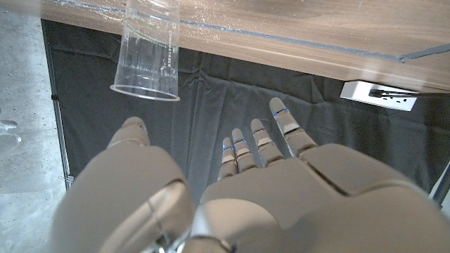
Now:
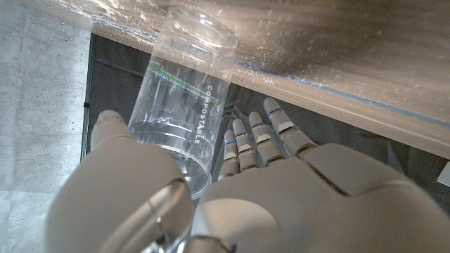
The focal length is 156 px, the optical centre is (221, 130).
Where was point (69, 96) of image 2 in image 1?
[32, 91]
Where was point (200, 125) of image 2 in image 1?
[168, 53]
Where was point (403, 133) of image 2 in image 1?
[306, 61]
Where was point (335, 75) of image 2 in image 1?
[238, 19]
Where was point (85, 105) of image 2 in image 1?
[53, 97]
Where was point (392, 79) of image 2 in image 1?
[255, 15]
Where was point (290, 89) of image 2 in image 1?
[231, 41]
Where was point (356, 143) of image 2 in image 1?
[291, 82]
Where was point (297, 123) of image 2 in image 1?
[250, 75]
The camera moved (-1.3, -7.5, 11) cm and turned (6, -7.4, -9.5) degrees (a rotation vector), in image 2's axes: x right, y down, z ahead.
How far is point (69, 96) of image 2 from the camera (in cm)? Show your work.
In image 1: (32, 91)
Lens distortion: small
Corrected for the turn = (32, 91) rotated by (-6, 7.4, 9.5) degrees = (85, 87)
Disparity in x = 85 − 69 = 16 px
Pixels from centre = 85 − 221 = -136 px
Depth = (focal length × move right − pixels from centre × move ahead) / disparity = (156 × (-1.3) − (-136) × 11) / 16 = (-202.8 − (-1496)) / 16 = 1293.2 / 16 = 80.8 cm
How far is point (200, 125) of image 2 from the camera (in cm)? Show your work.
In image 1: (168, 53)
Lens distortion: small, but non-square pixels can throw off triangulation
Depth ≈ 11.1 cm
